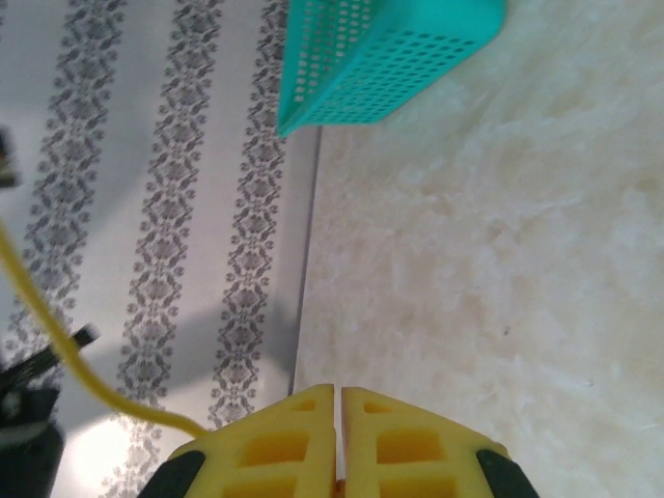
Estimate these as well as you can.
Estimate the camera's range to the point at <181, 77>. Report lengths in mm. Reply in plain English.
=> Roughly 624 millimetres from the viewpoint.
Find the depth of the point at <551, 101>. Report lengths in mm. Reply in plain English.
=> The point at <551, 101> sits about 251 millimetres away.
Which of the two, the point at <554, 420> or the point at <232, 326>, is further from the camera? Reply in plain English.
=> The point at <232, 326>, it's more distant.
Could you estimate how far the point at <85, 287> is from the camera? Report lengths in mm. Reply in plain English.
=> The point at <85, 287> sits about 561 millimetres away.
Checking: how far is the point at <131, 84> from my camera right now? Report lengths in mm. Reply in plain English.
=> It's about 595 millimetres away.
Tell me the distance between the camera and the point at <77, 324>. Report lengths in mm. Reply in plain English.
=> Its depth is about 554 millimetres.
